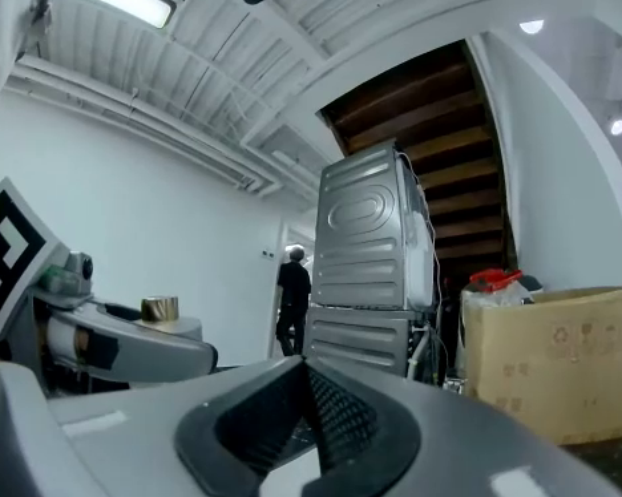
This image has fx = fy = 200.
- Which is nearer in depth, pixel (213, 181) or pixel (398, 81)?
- Pixel (398, 81)
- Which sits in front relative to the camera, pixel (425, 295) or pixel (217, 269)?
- Pixel (425, 295)
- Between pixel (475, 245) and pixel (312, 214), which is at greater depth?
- Pixel (312, 214)
